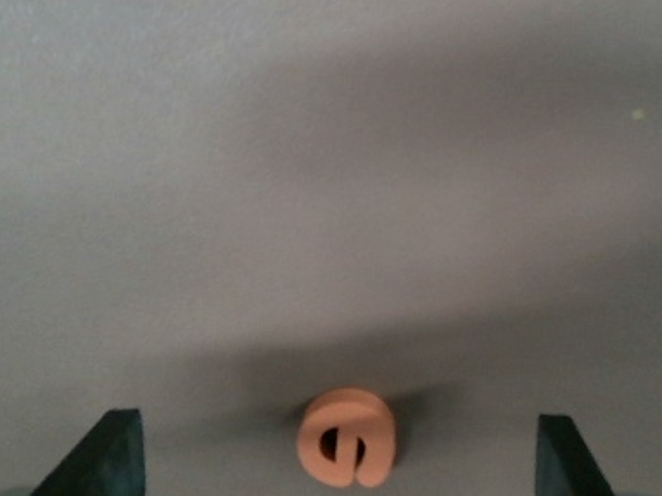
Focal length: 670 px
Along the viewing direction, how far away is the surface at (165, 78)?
16.1 cm
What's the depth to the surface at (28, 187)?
17.3 cm
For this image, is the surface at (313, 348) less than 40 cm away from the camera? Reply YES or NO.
YES
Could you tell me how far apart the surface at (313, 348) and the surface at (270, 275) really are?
2.3 cm
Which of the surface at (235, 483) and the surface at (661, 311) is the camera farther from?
the surface at (235, 483)
